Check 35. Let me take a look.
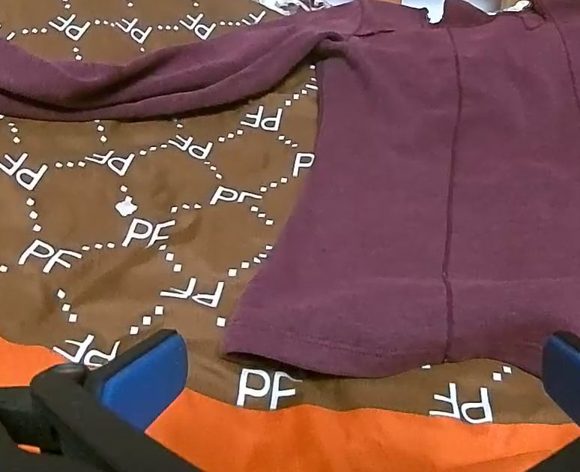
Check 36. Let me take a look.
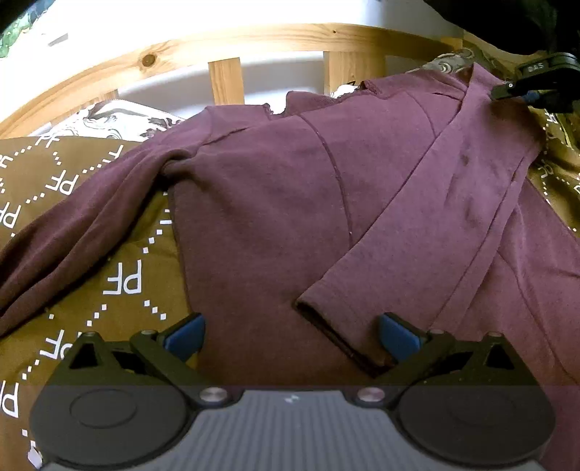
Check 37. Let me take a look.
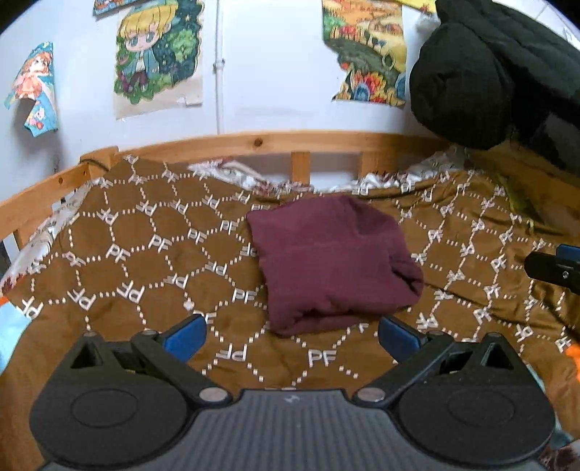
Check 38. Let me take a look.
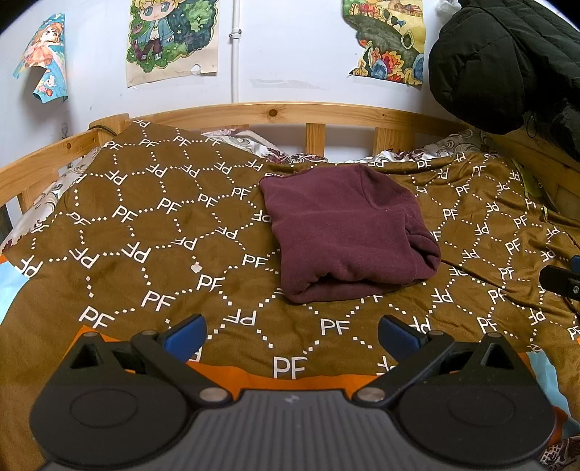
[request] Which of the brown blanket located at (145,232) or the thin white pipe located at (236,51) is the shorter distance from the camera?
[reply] the brown blanket
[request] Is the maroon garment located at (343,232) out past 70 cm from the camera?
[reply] no
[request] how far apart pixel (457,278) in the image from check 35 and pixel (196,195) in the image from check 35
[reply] 19 cm
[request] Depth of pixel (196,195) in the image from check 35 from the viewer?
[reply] 40 cm
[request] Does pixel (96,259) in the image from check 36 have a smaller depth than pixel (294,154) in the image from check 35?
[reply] yes
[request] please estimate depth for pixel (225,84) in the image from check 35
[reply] 47 cm
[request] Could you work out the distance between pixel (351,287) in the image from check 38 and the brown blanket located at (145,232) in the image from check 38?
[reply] 27 cm
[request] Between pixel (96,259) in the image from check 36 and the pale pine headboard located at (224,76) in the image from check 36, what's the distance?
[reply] 31 cm
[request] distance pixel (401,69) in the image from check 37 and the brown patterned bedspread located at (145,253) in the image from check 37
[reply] 81 cm
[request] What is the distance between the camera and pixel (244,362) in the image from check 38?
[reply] 23 cm
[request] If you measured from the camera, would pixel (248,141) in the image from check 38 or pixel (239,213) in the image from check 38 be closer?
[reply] pixel (239,213) in the image from check 38
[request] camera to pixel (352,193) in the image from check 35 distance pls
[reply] 39 cm
